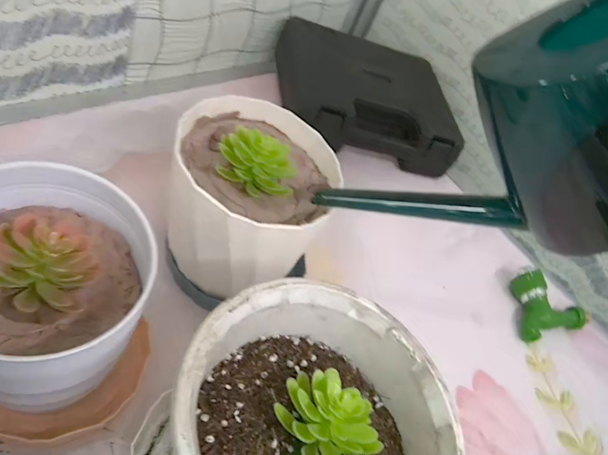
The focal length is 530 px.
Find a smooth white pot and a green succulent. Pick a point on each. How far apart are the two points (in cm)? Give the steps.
Smooth white pot: pixel (291, 307), depth ≈ 33.1 cm
Green succulent: pixel (333, 430), depth ≈ 29.7 cm
Gap across the image ≈ 6.7 cm
Depth gap = 33.1 - 29.7 = 3.4 cm
Total distance = √(gap across the image² + depth gap²) = √(6.7² + 3.4²) = 7.5 cm
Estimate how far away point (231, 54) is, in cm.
70.2
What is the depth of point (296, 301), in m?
0.33
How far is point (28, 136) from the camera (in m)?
0.50
